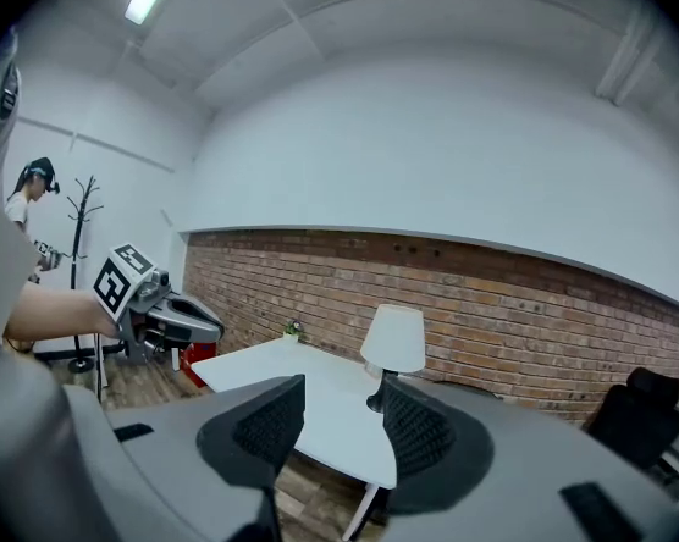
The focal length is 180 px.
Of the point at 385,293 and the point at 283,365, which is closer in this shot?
the point at 283,365

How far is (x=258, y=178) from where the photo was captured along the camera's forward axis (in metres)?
1.181

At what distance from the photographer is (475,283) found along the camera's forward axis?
0.721 m

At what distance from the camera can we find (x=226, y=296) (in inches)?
55.61

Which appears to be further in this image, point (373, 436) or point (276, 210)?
point (276, 210)

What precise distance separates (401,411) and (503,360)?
95.8 cm

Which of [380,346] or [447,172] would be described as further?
[447,172]

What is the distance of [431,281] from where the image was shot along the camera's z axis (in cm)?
80.7

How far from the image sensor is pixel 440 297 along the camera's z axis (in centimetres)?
78.2

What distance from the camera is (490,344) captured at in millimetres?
656

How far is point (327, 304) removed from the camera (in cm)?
101.4

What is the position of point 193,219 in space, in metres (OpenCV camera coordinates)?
(-1.460, -0.537, 1.570)

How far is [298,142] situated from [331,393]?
1.394 m

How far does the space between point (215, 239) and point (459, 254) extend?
1919 mm

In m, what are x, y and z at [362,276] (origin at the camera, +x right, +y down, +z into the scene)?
(0.117, 0.028, 0.952)

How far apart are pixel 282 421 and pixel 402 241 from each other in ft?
2.972

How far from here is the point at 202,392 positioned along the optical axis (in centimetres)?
122.3

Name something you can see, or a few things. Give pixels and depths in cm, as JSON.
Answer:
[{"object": "lamp", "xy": [393, 339], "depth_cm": 49.5}]
